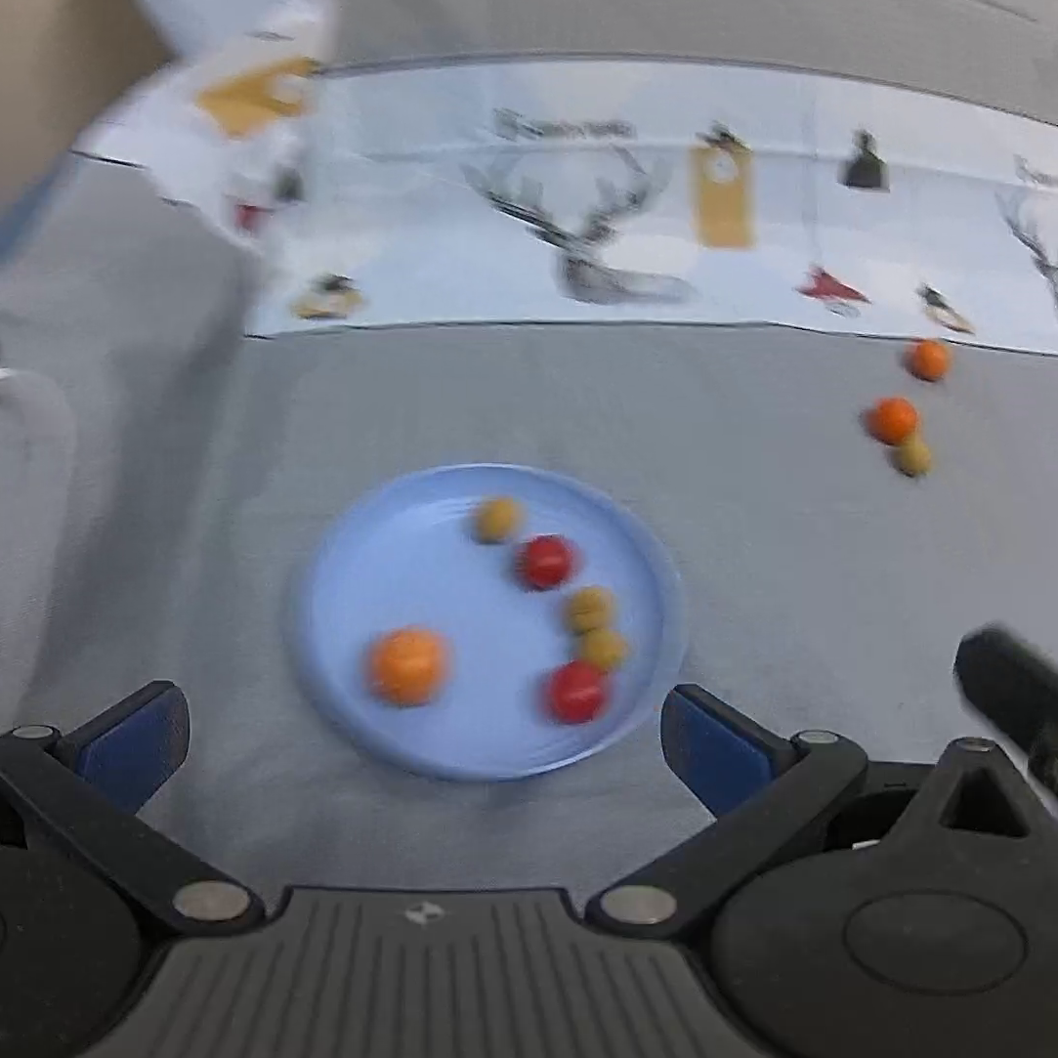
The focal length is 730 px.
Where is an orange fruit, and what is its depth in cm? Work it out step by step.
Location: (409, 661)
Edge pixels: (368, 666), (447, 666)
Apparent span = 447 - 368 = 79 px
True span ≈ 3.8 cm
Distance = focal length · true span / apparent span = 730 · 3.8 / 79 = 35.1 cm
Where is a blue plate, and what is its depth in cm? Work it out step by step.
Location: (399, 560)
Edge pixels: (294, 622), (684, 622)
Apparent span = 684 - 294 = 390 px
True span ≈ 20.3 cm
Distance = focal length · true span / apparent span = 730 · 20.3 / 390 = 38.0 cm
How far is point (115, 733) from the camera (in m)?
0.106
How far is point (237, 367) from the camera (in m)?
0.539
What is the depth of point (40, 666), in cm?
26.7
